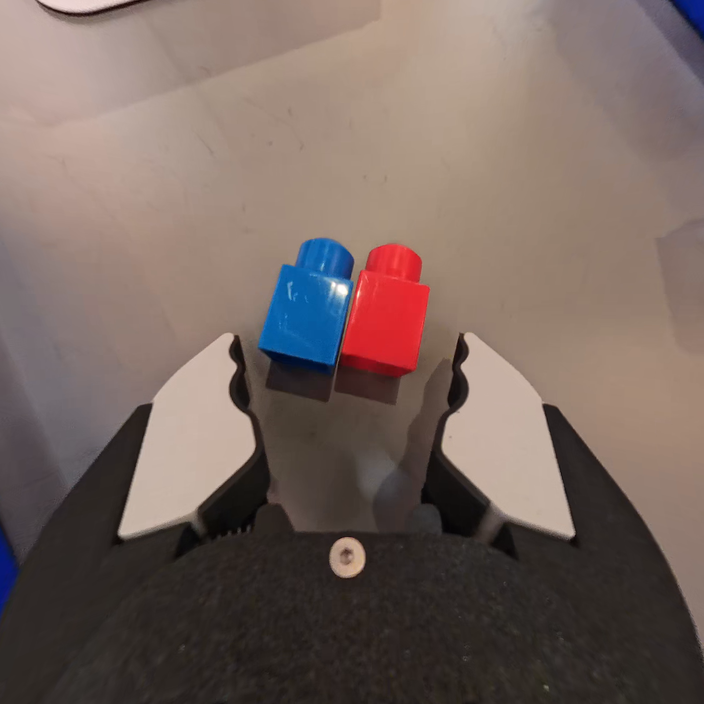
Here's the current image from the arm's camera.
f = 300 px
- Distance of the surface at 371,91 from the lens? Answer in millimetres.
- 183 millimetres, roughly.
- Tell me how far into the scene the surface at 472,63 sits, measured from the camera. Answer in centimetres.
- Roughly 19.4 centimetres.
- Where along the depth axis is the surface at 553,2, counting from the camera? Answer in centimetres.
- The surface at 553,2 sits about 21.1 centimetres away.
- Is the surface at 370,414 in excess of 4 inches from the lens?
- Yes.
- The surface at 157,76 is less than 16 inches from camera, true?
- Yes.
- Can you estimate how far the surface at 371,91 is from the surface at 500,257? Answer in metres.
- Roughly 0.131 metres.
